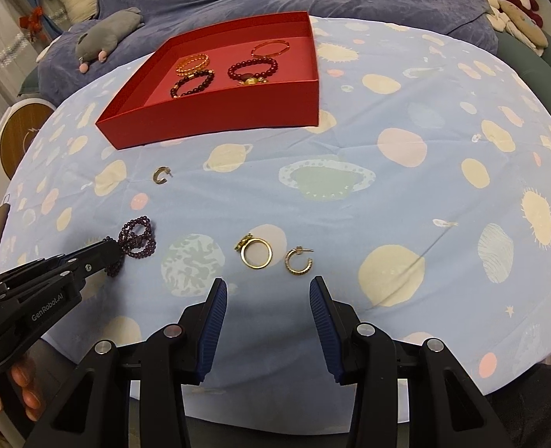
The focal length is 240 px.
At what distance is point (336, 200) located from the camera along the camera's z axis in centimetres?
16.9

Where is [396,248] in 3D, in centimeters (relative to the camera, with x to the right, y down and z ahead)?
(8.1, 1.6, 14.7)

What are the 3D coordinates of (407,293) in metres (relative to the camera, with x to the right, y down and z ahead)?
(0.084, 0.043, 0.132)

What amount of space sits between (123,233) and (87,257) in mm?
51

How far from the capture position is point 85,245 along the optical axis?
7.45 inches

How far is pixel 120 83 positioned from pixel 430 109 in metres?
0.538

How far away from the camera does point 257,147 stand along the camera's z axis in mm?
202

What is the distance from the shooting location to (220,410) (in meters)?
0.117

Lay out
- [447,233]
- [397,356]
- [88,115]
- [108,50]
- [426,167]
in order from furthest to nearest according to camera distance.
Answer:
1. [108,50]
2. [88,115]
3. [426,167]
4. [447,233]
5. [397,356]

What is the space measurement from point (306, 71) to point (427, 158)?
0.572 ft

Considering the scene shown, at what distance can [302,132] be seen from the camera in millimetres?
203

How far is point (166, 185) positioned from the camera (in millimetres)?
201

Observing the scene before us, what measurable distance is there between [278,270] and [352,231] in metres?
0.056

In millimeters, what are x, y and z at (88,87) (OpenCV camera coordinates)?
(-505, -374, 427)

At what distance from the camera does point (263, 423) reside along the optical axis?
111mm

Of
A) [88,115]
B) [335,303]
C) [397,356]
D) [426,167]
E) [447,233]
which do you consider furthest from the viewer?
[88,115]

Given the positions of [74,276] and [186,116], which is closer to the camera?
[74,276]

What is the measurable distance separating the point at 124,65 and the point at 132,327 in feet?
2.002

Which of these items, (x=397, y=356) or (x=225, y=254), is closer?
(x=397, y=356)

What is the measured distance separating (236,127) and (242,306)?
157 millimetres

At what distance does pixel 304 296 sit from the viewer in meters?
0.143

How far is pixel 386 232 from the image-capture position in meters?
0.153

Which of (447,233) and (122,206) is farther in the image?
(122,206)
